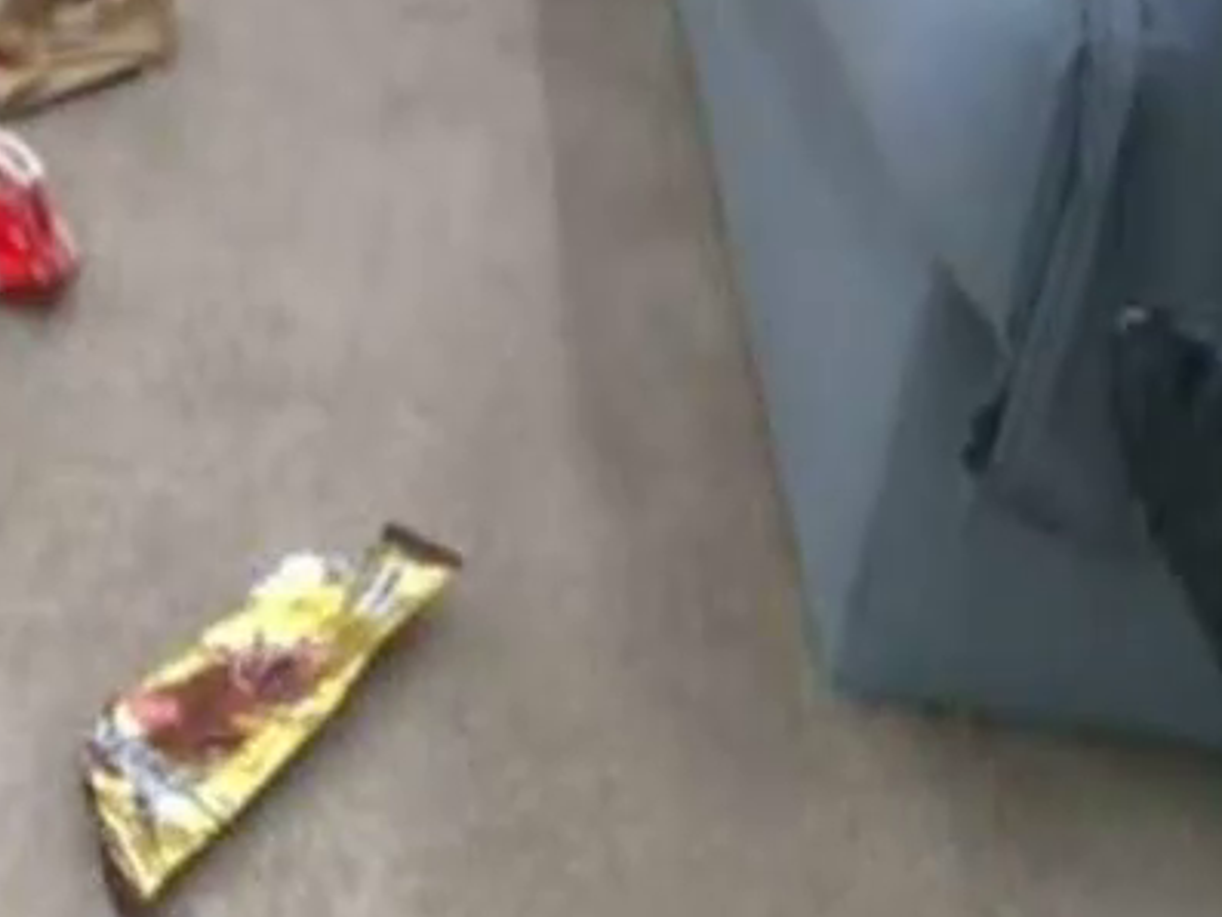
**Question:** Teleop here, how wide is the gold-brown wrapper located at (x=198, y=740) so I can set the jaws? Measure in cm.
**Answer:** 6.7

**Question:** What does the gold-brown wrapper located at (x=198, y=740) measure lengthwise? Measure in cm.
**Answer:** 19.9

